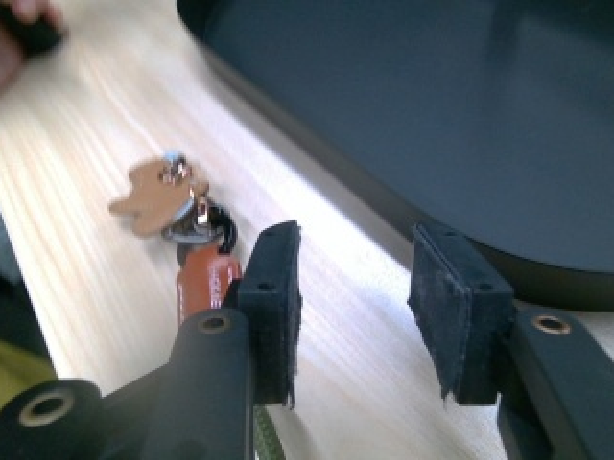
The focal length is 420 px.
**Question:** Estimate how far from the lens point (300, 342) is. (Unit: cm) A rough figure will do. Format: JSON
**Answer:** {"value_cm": 14}

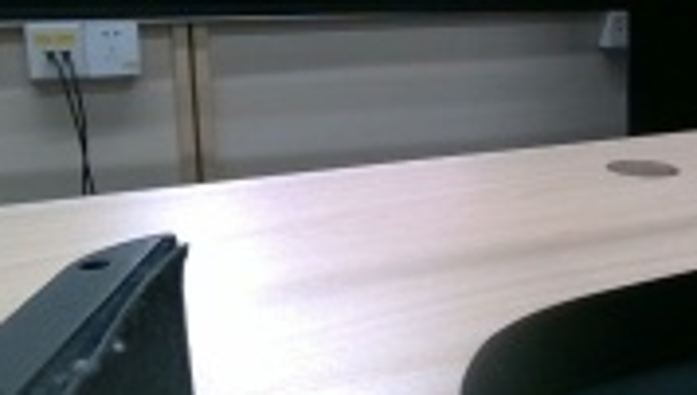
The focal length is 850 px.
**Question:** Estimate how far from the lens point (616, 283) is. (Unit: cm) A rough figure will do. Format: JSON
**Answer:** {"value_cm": 36}

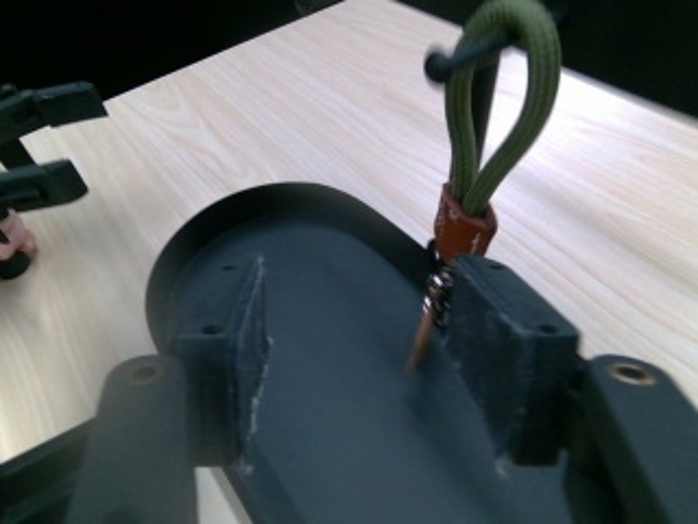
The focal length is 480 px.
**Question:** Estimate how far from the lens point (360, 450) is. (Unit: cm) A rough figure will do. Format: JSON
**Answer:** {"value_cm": 24}

